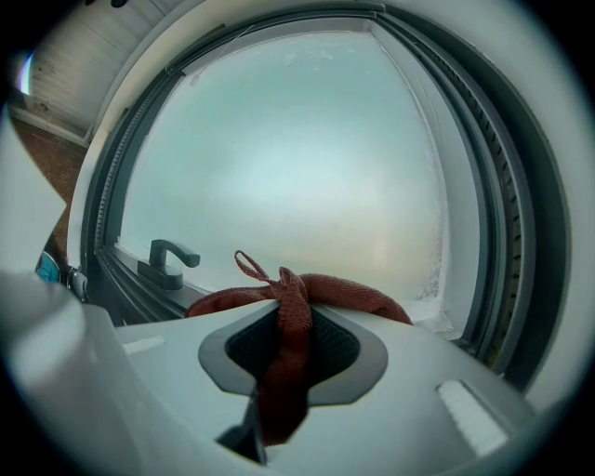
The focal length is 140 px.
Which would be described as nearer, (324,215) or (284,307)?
(284,307)

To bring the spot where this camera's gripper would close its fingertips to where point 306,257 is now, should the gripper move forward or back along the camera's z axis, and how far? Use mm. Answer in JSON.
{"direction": "forward", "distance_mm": 40}

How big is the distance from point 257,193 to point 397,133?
0.648ft

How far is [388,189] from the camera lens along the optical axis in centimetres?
13.5

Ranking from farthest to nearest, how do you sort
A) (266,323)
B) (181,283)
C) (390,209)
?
(181,283), (390,209), (266,323)

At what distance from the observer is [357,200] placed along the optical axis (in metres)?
0.141

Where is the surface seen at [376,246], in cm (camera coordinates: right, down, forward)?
(8.2, 1.4, 13.3)

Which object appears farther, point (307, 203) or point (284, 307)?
point (307, 203)

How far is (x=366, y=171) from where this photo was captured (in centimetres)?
14.1

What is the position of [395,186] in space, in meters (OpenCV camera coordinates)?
(0.109, -0.052, 0.133)

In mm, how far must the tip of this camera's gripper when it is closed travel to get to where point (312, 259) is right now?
51

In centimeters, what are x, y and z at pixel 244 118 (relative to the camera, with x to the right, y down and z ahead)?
(-8.8, -19.0, 18.7)

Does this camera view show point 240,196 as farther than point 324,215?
Yes

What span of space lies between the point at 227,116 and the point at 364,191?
267 millimetres

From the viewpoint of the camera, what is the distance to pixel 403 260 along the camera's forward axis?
126 mm

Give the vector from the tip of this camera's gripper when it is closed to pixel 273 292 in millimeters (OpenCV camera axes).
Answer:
(-11, -9, -6)

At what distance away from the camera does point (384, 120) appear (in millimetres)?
141

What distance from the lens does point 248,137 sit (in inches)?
7.04

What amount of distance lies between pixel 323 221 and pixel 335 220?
0.50 inches

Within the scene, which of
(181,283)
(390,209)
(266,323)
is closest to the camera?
(266,323)

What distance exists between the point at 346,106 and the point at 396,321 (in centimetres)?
25.0

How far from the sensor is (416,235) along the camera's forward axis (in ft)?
0.409

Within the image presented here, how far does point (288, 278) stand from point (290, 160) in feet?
0.448

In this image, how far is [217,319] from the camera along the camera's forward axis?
0.063 meters

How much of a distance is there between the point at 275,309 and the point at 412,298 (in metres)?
0.143

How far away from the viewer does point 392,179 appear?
135mm

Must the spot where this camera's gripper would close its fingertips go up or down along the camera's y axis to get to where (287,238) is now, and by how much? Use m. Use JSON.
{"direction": "up", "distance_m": 0.048}
